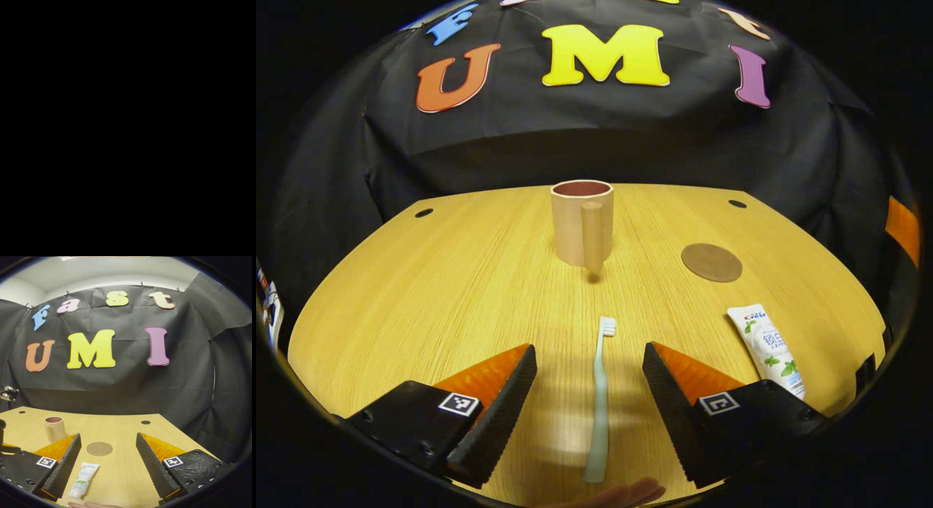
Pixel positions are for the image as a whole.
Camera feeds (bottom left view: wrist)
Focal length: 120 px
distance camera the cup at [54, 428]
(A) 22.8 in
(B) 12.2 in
(B) 12.2 in
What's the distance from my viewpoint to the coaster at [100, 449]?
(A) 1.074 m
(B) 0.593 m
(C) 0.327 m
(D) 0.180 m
(C) 0.327 m
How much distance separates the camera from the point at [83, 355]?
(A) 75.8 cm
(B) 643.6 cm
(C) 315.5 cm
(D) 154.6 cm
(A) 75.8 cm
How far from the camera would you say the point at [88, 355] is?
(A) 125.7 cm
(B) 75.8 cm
(B) 75.8 cm
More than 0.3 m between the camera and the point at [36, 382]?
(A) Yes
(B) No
(A) Yes
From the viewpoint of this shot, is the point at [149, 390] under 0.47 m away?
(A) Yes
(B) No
(B) No
